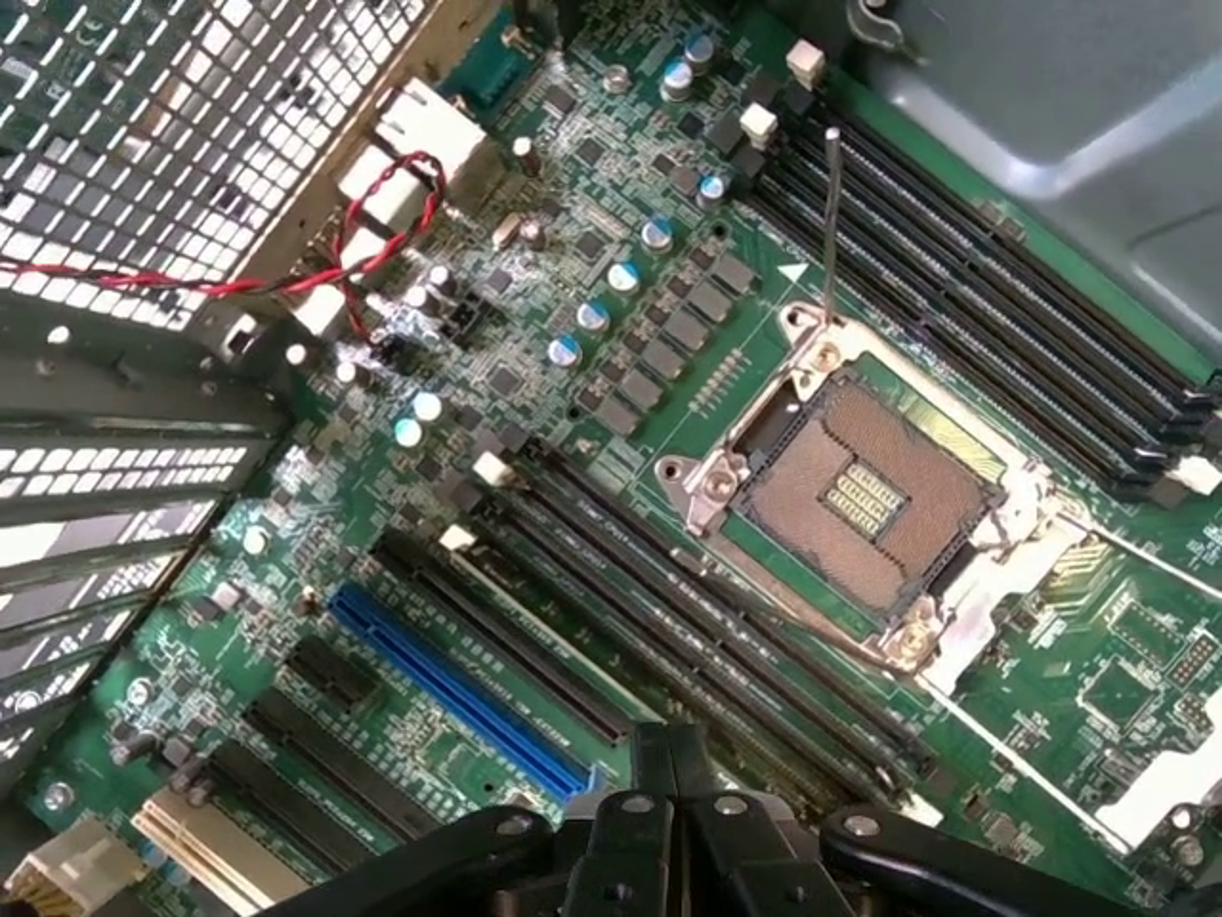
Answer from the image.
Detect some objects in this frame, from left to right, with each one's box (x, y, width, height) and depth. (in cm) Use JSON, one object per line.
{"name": "white plastic connector", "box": [6, 818, 141, 99], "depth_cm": 20.6}
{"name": "green computer motherboard", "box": [25, 4, 1197, 911], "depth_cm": 21.2}
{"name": "white plastic connector", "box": [132, 789, 175, 128], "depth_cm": 21.1}
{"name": "black PCIe slot", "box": [208, 739, 166, 136], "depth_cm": 21.9}
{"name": "black PCIe slot", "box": [244, 688, 197, 153], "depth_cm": 21.6}
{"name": "black RAM slot", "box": [284, 634, 94, 79], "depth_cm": 21.2}
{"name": "blue PCIe slot", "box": [328, 583, 260, 217], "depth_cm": 20.9}
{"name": "black PCIe slot", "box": [370, 529, 262, 216], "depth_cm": 21.0}
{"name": "blue and silver capacitor", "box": [548, 332, 34, 37], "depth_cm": 20.8}
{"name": "blue and silver capacitor", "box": [577, 300, 34, 32], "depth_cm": 20.7}
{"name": "blue and silver capacitor", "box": [607, 262, 35, 32], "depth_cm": 20.7}
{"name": "blue and silver capacitor", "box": [640, 216, 34, 36], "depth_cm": 20.7}
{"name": "blue and silver capacitor", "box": [661, 59, 34, 42], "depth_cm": 20.6}
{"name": "blue and silver capacitor", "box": [684, 32, 32, 43], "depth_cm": 20.5}
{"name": "blue and silver capacitor", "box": [697, 174, 30, 36], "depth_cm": 20.6}
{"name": "white plastic connector", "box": [739, 103, 40, 46], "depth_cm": 19.4}
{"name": "black PCIe slot", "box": [769, 143, 400, 327], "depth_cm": 21.1}
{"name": "white plastic connector", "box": [787, 40, 40, 50], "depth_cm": 19.3}
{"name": "black PCIe slot", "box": [832, 103, 386, 306], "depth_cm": 20.5}

